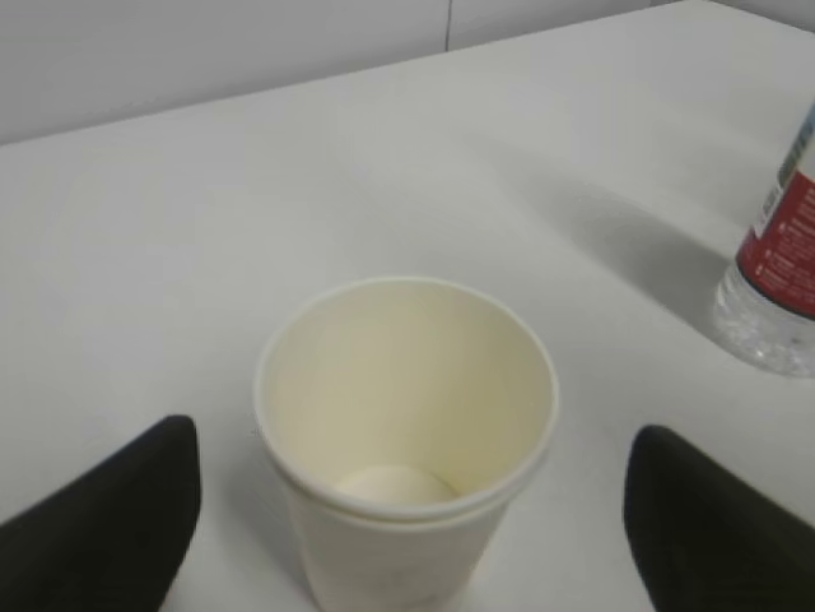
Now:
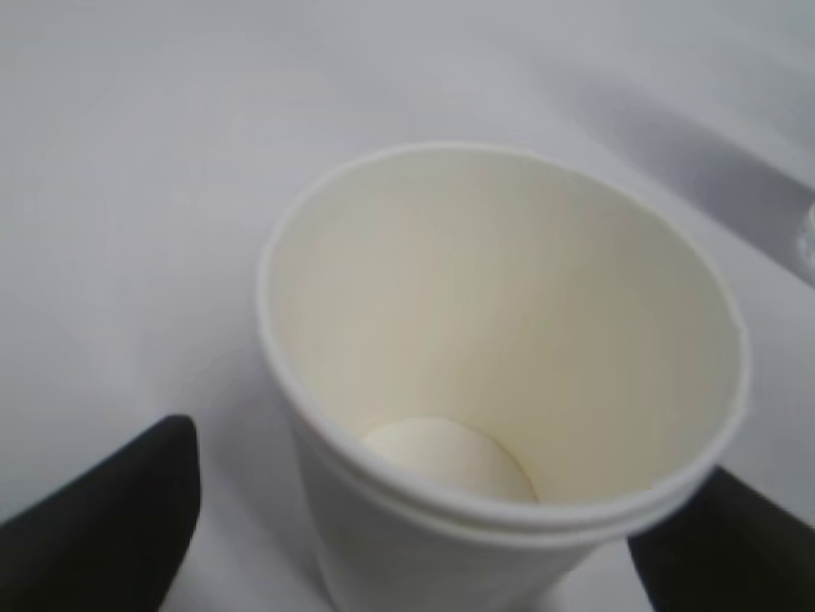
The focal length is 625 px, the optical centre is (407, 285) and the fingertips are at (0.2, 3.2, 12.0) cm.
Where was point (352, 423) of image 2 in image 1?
[326, 468]
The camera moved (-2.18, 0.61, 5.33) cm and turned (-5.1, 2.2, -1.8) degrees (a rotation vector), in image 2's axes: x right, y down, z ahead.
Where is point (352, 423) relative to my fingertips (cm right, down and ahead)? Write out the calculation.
In image 1: (326, 468)
Lens distortion: small
Corrected for the turn = (326, 468) rotated by (5.1, -2.2, 1.8) degrees = (299, 407)
Parallax in x = 299 - 352 = -53 px
Pixels from centre = 299 - 407 = -108 px
Depth = (focal length × move right - pixels from centre × move ahead) / parallax = (625 × (-2.18) - (-108) × 5.33) / (-53) = (-1362.5 - (-575.64)) / (-53) = -786.86 / (-53) = 14.8 cm
Right of the camera = (x - centre x) × depth / focal length = (352 - 407) × 14.8 / 625 = -1.3 cm
Down from the camera = (y - centre y) × depth / focal length = (423 - 285) × 14.8 / 625 = 3.3 cm
From the fingertips = (right, down, depth) - fingertips = (-1.3, 3.3, 14.8) - (0.2, 3.2, 12.0) = (-1.5, 0.1, 2.8) cm
Between the fingers? no
